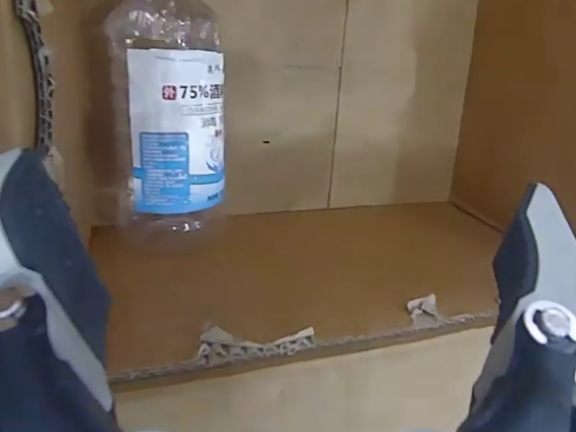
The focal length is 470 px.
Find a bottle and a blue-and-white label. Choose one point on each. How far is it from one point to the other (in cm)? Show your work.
Bottle: at (164, 36), depth ≈ 24.6 cm
Blue-and-white label: at (173, 86), depth ≈ 24.9 cm
Offset in the image plane ≈ 2.6 cm
Depth offset = 24.9 − 24.6 = 0.3 cm
Total distance = √(offset in the image plane² + depth offset²) = √(2.6² + 0.3²) = 2.6 cm
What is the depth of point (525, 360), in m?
0.078
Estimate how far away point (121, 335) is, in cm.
21.7
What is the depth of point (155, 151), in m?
0.255
